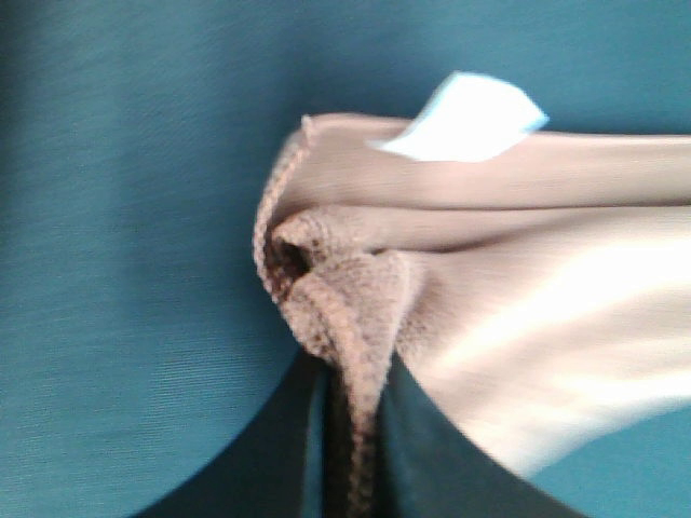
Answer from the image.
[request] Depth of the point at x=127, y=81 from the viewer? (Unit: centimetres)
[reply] 20.8 centimetres
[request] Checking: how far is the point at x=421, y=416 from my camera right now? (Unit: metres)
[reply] 0.084 metres
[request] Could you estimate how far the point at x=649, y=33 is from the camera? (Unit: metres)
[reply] 0.246 metres
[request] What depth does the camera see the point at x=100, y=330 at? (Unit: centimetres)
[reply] 21.2 centimetres
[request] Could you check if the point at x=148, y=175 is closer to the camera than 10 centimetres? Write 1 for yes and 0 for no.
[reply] 0
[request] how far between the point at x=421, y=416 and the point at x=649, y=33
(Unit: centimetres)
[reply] 23.9 centimetres
